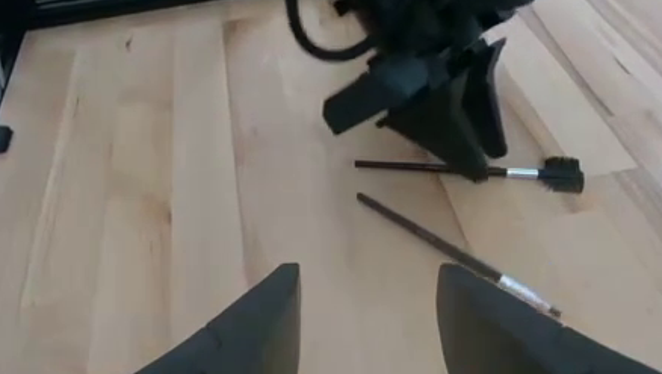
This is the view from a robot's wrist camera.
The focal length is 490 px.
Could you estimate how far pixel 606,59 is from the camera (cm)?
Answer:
40.8
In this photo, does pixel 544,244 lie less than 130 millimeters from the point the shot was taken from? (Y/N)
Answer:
N.
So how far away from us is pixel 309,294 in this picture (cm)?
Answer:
28.7
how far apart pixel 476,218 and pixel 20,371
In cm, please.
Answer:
28.3
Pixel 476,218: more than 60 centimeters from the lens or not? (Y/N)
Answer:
N.
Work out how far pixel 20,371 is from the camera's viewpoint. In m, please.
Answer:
0.267
